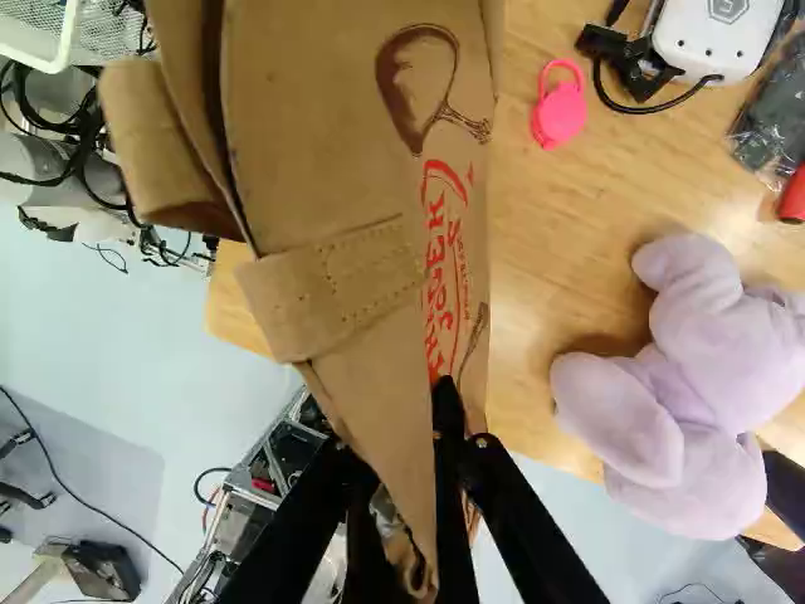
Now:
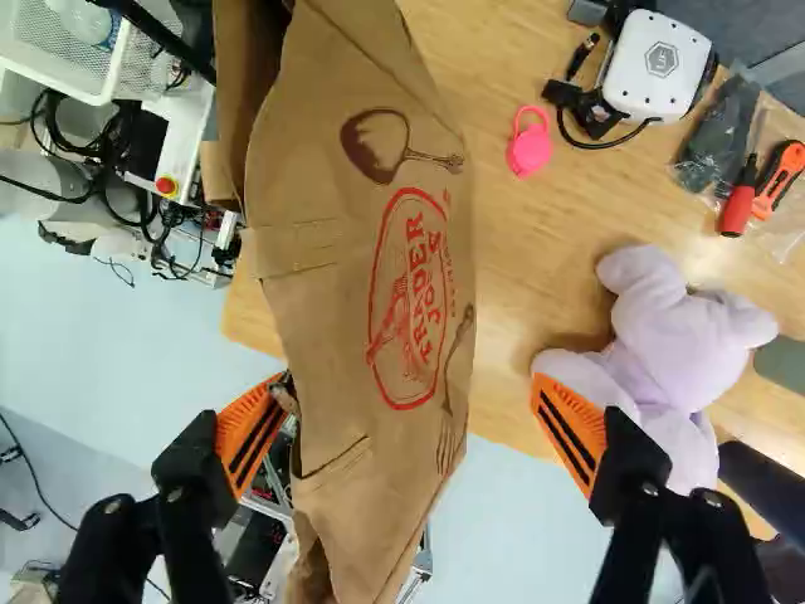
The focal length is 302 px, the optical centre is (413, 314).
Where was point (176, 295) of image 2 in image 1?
[175, 279]
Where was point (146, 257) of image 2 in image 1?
[135, 242]
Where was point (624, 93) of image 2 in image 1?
[680, 43]
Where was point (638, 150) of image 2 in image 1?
[689, 116]
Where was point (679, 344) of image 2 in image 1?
[733, 355]
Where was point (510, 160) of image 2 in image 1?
[534, 127]
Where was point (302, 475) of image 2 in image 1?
moved
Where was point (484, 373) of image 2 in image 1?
[497, 376]
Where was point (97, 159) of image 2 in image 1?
[76, 136]
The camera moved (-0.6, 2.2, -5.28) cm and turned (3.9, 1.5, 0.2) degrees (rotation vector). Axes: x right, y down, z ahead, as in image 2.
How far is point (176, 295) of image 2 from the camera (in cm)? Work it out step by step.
Same point in image 1: (175, 279)
Lens distortion: small
With the camera's turn undone = (175, 279) rotated by (-3.9, -1.5, -0.2) degrees = (163, 300)
Parallax in x = 163 − 176 = -13 px
Pixels from centre = 163 − 413 = -250 px
Depth = (focal length × move right − pixels from centre × move ahead) / parallax = (302 × (-0.6) − (-250) × (-5.28)) / (-13) = (-181.2 − 1320) / (-13) = -1501.2 / (-13) = 115.5 cm
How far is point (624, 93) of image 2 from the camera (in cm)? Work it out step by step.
Same point in image 1: (680, 43)
Lens distortion: too large to triangulate
Depth by eye ≈ 33.2 cm
